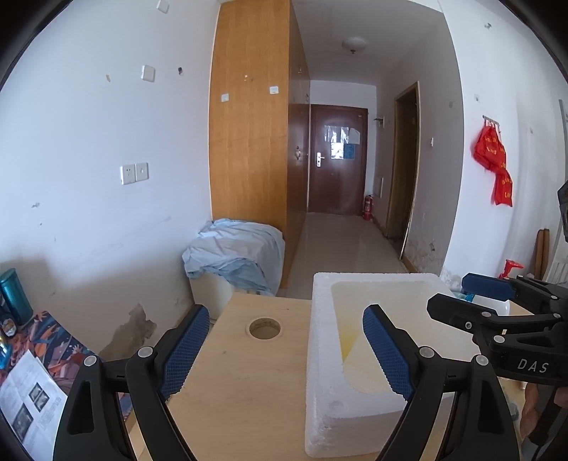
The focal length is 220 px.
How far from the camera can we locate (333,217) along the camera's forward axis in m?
3.79

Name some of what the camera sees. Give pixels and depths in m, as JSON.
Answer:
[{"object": "yellow cloth", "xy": [346, 346], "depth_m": 0.271}, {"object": "box", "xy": [320, 355], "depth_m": 0.150}, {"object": "wooden table", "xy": [241, 390], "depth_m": 0.261}]

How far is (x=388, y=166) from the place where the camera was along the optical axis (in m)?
2.79

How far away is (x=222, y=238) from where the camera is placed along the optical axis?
1.40 m

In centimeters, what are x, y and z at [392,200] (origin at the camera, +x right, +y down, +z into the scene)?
(144.0, -62.7, 265.8)

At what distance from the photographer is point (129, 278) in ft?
2.69

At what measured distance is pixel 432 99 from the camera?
1296 millimetres

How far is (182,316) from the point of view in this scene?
1.27 meters

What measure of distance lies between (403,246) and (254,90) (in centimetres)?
211.7

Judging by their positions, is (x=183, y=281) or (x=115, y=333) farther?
(x=183, y=281)

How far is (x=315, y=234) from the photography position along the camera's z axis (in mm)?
2979

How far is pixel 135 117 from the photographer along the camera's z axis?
0.69 meters

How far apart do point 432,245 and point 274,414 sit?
1.89m

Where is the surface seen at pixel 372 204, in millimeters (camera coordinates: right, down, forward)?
(1561, -756, 3653)

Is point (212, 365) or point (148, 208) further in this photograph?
point (148, 208)

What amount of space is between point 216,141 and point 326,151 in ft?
8.72

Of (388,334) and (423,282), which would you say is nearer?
(388,334)

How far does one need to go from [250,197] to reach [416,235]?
162.8 centimetres
